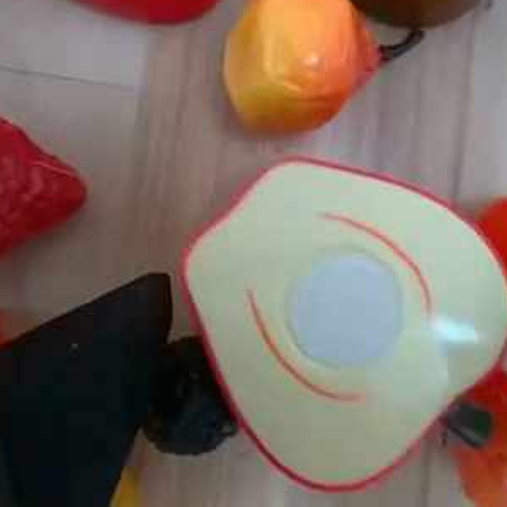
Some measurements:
the halved red fruit width (real)	52 millimetres
the halved red fruit camera depth	95 millimetres
